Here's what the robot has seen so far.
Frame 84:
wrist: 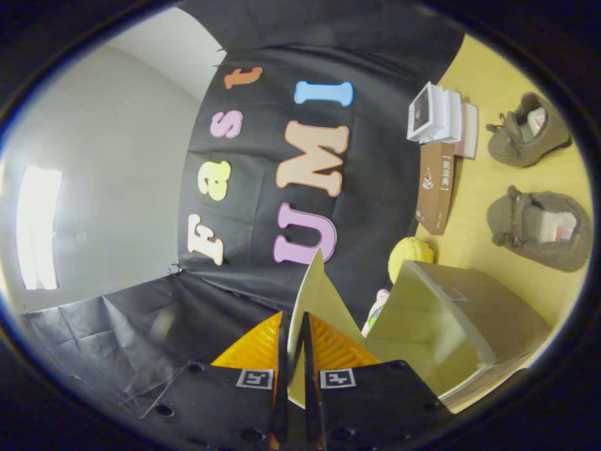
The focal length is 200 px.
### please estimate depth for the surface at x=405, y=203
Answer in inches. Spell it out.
thirty-three inches

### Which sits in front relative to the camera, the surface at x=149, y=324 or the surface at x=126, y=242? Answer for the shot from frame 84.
the surface at x=149, y=324

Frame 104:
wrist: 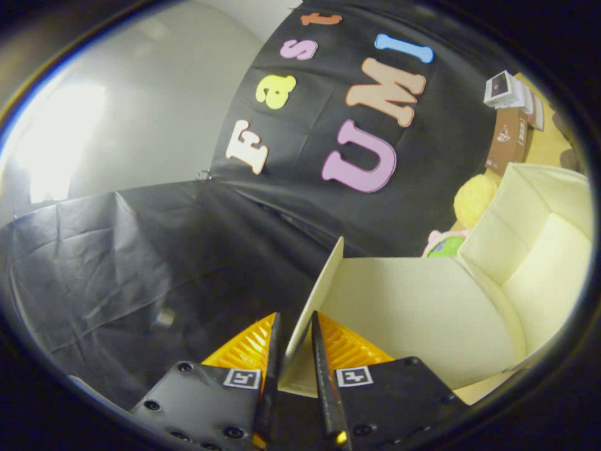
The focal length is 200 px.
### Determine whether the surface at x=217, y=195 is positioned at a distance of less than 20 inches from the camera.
no

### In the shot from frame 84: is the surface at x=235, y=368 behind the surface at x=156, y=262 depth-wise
no

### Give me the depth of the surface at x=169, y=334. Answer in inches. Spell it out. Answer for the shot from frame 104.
sixteen inches

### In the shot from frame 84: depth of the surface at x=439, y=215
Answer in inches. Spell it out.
eighteen inches

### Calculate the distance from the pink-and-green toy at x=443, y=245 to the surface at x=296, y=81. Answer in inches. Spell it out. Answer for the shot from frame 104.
forty-two inches

